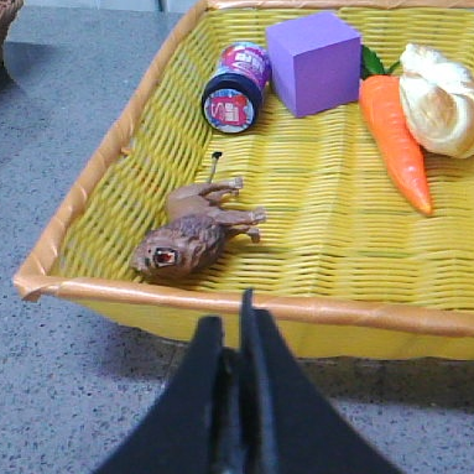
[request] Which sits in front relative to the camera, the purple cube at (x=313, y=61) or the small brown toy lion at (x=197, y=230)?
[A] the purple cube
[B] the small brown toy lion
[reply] B
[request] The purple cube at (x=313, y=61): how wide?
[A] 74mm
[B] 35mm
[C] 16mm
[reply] A
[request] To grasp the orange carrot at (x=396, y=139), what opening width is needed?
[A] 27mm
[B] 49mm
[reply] A
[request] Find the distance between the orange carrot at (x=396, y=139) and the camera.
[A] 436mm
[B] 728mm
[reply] A
